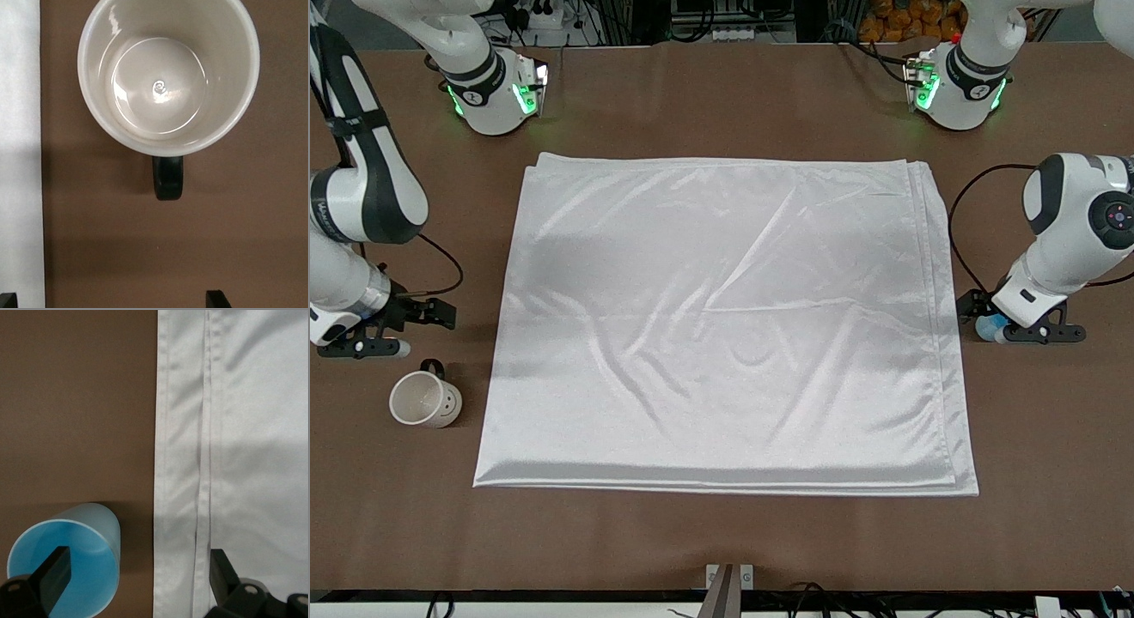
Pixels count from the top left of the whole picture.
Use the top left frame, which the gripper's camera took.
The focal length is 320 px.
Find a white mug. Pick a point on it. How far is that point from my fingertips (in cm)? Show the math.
Where the fingertips would meet: at (112, 296), depth ~ 16.4 cm
White mug: at (168, 67), depth ~ 24.7 cm
Ahead = object depth - fingertip depth = 24.7 - 16.4 = 8.3 cm
Right of the fingertips ~ 3.8 cm
Down from the fingertips ~ -14.7 cm
Distance = sqrt(ahead**2 + right**2 + down**2) = sqrt(8.3**2 + 3.8**2 + (-14.7)**2) = 17.3 cm
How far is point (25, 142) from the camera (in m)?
0.261
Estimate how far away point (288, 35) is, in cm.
24.4
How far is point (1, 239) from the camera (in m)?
0.274
